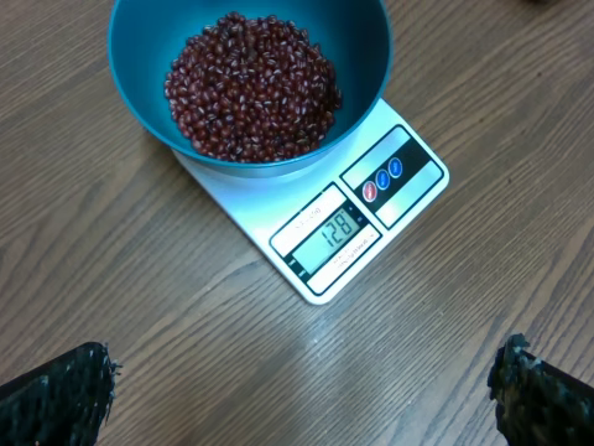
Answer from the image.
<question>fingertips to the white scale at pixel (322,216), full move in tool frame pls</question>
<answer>right by 1.0cm, down by 5.3cm, forward by 19.9cm</answer>
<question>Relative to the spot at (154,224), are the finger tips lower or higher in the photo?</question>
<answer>lower</answer>
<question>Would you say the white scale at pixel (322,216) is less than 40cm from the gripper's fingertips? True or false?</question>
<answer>true</answer>
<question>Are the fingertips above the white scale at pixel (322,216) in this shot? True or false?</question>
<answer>false</answer>
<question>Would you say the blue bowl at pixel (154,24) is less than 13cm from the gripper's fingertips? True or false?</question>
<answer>false</answer>
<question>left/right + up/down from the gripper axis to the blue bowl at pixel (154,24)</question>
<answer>left by 10.3cm, up by 7.5cm</answer>
